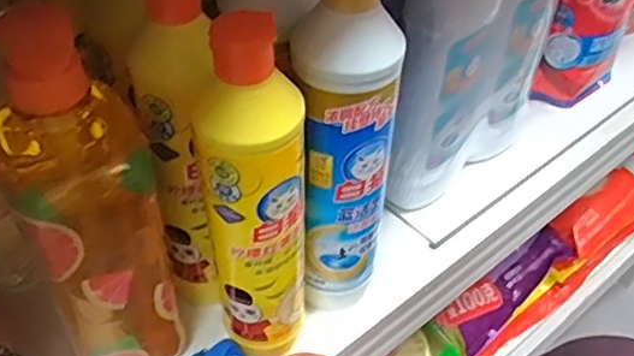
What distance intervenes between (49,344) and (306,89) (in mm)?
248

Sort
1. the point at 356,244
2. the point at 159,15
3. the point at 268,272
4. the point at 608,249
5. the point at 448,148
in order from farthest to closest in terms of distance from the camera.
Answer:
the point at 608,249 → the point at 448,148 → the point at 356,244 → the point at 268,272 → the point at 159,15

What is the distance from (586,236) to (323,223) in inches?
25.41

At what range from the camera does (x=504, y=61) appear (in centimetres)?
50.7

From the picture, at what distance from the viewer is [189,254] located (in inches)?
16.89

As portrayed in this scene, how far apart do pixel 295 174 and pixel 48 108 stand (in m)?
0.119

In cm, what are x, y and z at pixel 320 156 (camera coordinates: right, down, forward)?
(0.2, -1.1, 37.4)

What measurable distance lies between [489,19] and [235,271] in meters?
0.235

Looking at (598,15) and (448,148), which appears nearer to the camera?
(448,148)

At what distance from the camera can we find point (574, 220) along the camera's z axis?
3.131ft

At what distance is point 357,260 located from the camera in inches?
17.05

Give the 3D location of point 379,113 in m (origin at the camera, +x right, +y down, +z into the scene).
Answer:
(0.032, -0.033, 0.357)

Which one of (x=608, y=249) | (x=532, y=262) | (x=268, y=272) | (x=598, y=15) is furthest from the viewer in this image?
(x=608, y=249)

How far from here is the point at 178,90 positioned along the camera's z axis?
0.340 m

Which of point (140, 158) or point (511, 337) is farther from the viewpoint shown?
point (511, 337)

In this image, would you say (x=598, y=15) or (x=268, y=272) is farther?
(x=598, y=15)

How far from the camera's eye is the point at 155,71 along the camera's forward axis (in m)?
0.337

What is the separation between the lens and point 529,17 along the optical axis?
49.6 centimetres

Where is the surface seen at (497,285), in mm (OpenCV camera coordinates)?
(238, 142, 908)

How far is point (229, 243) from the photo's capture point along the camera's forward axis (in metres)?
0.359

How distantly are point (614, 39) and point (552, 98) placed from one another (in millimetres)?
70

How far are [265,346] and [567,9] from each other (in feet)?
1.229

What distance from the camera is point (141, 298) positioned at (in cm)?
37.5
